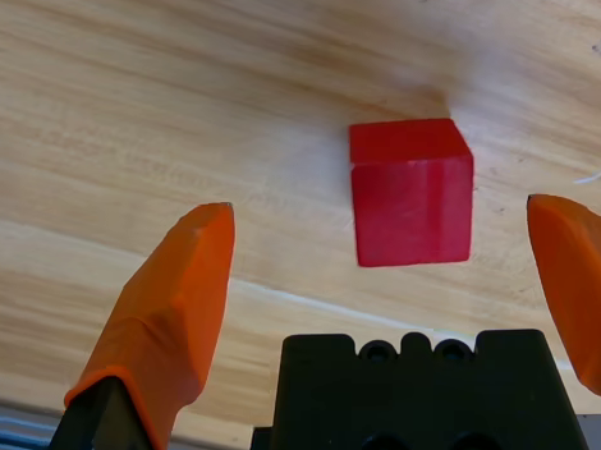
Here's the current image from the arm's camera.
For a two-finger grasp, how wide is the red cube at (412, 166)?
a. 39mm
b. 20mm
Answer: a. 39mm
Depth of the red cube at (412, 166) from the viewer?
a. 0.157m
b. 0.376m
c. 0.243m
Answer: a. 0.157m
